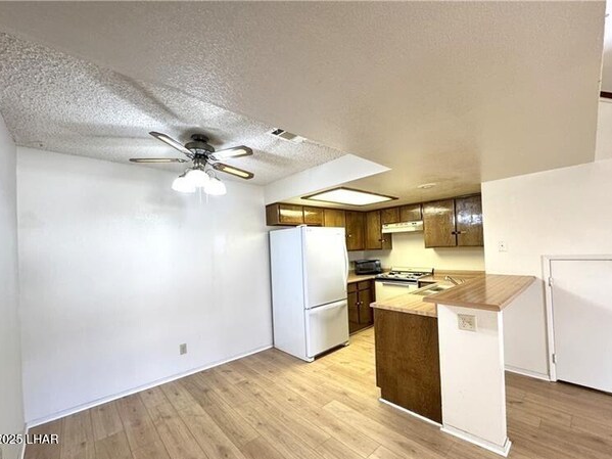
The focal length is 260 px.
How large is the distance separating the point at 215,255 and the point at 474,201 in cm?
355

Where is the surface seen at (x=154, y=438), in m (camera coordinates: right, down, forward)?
(-1.17, 1.61, 2.05)

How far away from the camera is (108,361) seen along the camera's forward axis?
257cm

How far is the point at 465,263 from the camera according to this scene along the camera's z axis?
407 cm

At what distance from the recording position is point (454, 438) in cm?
186

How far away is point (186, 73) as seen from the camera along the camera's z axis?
99cm

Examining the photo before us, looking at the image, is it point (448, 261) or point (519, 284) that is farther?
point (448, 261)

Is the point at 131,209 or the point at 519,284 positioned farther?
the point at 131,209

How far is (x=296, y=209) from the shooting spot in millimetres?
3892

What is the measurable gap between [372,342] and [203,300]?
7.77ft

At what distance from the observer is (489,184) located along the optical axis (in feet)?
9.39

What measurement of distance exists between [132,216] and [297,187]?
5.94ft

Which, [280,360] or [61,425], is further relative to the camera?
[280,360]

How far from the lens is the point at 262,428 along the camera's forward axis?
2092mm

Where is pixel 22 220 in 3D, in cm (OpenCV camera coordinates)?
(-236, -8, 223)

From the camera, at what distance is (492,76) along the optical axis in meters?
1.05

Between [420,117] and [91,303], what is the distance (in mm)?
3123

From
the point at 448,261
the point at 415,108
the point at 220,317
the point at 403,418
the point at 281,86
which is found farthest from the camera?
the point at 448,261

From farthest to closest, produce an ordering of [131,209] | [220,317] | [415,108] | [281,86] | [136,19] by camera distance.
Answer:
1. [220,317]
2. [131,209]
3. [415,108]
4. [281,86]
5. [136,19]

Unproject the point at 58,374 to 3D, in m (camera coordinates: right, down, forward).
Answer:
(-2.16, 1.27, 2.32)

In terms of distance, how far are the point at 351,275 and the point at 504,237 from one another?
2.50 metres

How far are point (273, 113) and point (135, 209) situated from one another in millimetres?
2240

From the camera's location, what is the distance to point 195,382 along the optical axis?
2.87m
